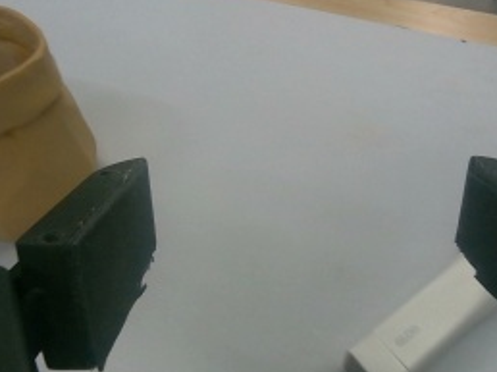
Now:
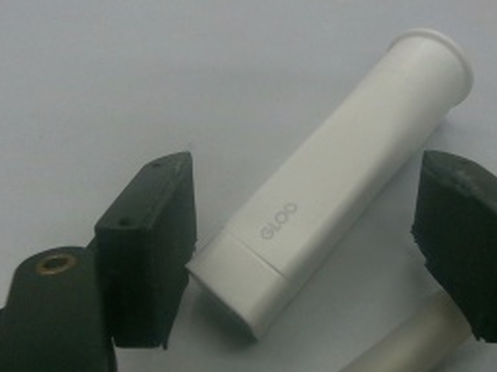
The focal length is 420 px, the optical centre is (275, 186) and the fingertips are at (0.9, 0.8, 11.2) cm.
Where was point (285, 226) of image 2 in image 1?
[412, 340]
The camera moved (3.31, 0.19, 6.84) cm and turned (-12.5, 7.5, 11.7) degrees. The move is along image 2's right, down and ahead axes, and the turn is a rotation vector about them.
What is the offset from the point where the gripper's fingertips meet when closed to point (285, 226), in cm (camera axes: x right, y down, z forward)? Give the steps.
In image 1: (412, 340)
Lens distortion: small
With the camera's turn undone = (412, 340) rotated by (12.5, -7.5, -11.7) degrees = (366, 217)
Shift in x = 366 − 285 = 81 px
Pixels from centre = 366 − 275 = 91 px
Depth = (focal length × move right − pixels from centre × move ahead) ÷ shift = (420 × 3.31 − 91 × 6.84) ÷ 81 = (1390.2 − 622.44) ÷ 81 = 767.76 ÷ 81 = 9.5 cm
Right of the camera = (x − centre x) × depth ÷ focal length = (285 − 275) × 9.5 ÷ 420 = 0.2 cm
Down from the camera = (y − centre y) × depth ÷ focal length = (226 − 186) × 9.5 ÷ 420 = 0.9 cm
From the fingertips = (right, down, depth) − fingertips = (0.2, 0.9, 9.5) − (0.9, 0.8, 11.2) = (-0.7, 0.1, -1.7) cm
If I closed now, would that point be between the fingertips? yes
